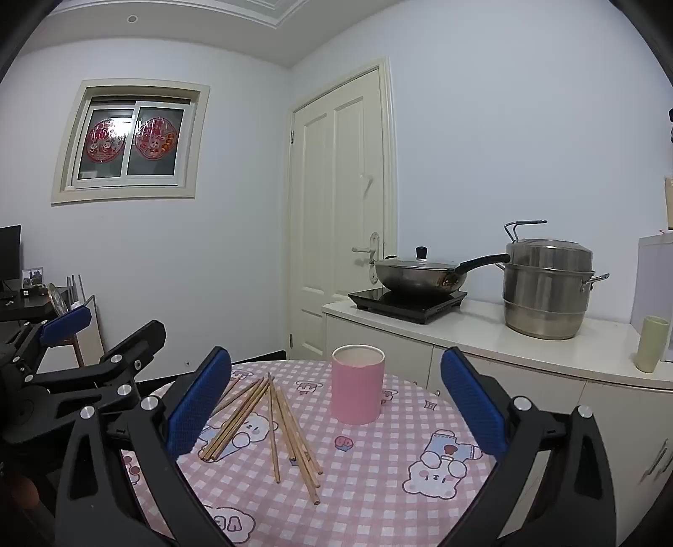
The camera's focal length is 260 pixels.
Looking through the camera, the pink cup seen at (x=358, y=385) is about 0.343 m away.
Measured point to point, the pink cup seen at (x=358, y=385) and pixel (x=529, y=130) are 1.048 m apart.
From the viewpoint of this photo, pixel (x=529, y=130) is 0.661 m away.
